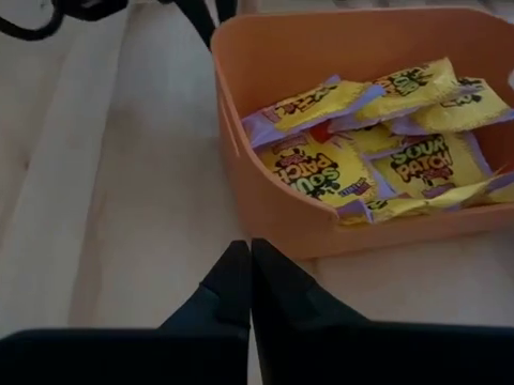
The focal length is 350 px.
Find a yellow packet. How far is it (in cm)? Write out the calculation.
Pixel: (478, 110)
Edge pixels: (386, 123), (498, 96)
Size in the image = sqrt((498 - 386)^2 + (123 - 96)^2) = 115 px
Real size ≈ 7.0 cm
Distance from the camera = focal length * real size / size in the image = 350 * 7.0 / 115 = 21.3 cm
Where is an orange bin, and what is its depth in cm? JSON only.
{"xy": [281, 52], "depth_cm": 23.0}
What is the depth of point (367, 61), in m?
0.239
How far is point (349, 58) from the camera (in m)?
0.237
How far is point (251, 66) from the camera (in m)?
0.231
